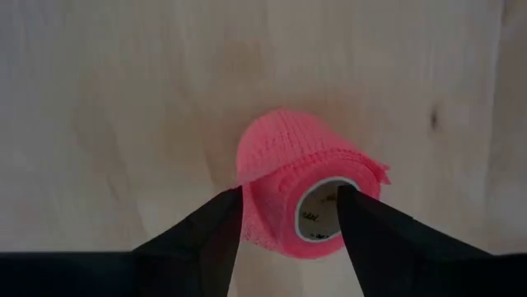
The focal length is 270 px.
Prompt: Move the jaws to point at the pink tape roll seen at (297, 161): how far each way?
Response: Right: 0.2 centimeters, up: 1.6 centimeters.

